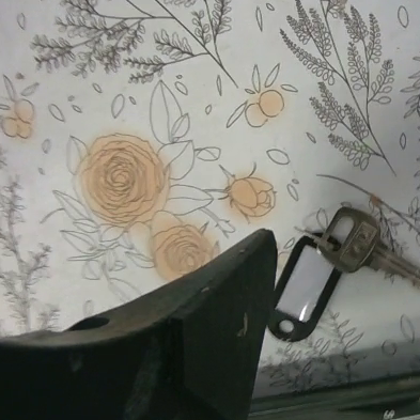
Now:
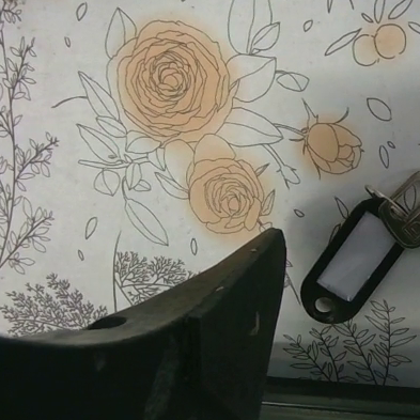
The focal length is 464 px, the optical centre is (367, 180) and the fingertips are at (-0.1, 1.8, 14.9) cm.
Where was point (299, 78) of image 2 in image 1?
[213, 150]
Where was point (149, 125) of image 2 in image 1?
[112, 217]
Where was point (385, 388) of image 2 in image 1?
[350, 385]
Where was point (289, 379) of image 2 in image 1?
[271, 397]
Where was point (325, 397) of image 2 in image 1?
[295, 397]
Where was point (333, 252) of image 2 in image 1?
[284, 284]
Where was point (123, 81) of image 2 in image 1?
[86, 189]
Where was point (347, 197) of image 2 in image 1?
[277, 234]
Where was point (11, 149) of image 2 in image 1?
[17, 263]
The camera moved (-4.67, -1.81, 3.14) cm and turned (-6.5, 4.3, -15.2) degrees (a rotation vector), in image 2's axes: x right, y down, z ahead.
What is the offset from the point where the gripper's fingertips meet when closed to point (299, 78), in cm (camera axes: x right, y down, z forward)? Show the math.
Match in image 1: (213, 150)
Lens distortion: small
With the camera's turn undone = (213, 150) rotated by (6.5, -4.3, 15.2) degrees = (191, 49)
Parallax in x = 191 - 299 = -108 px
Pixels from centre = 191 - 367 = -176 px
Depth = (focal length · move right - pixels from centre · move ahead) / parallax = (464 · (-4.67) - (-176) · 3.14) / (-108) = (-2166.88 - (-552.64)) / (-108) = -1614.24 / (-108) = 14.9 cm
Right of the camera = (x - centre x) · depth / focal length = (299 - 367) · 14.9 / 464 = -2.2 cm
Down from the camera = (y - centre y) · depth / focal length = (78 - 180) · 14.9 / 464 = -3.3 cm
From the fingertips = (right, down, depth) - fingertips = (-2.2, -3.3, 14.9) - (-0.1, 1.8, 14.9) = (-2.1, -5.1, 0.0) cm
Would closing now pinch that exact spot? no
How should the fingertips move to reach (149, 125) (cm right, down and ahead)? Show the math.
Match in image 1: (112, 217)
Lens distortion: small
With the camera's turn undone = (112, 217) rotated by (6.5, -4.3, 15.2) degrees = (70, 89)
Parallax in x = 70 - 149 = -79 px
Pixels from centre = 70 - 367 = -297 px
Depth = (focal length · move right - pixels from centre · move ahead) / parallax = (464 · (-4.67) - (-297) · 3.14) / (-79) = (-2166.88 - (-932.58)) / (-79) = -1234.3 / (-79) = 15.6 cm
Right of the camera = (x - centre x) · depth / focal length = (149 - 367) · 15.6 / 464 = -7.3 cm
Down from the camera = (y - centre y) · depth / focal length = (125 - 180) · 15.6 / 464 = -1.8 cm
From the fingertips = (right, down, depth) - fingertips = (-7.3, -1.8, 15.6) - (-0.1, 1.8, 14.9) = (-7.2, -3.6, 0.7) cm
Would closing now pinch that exact spot? no
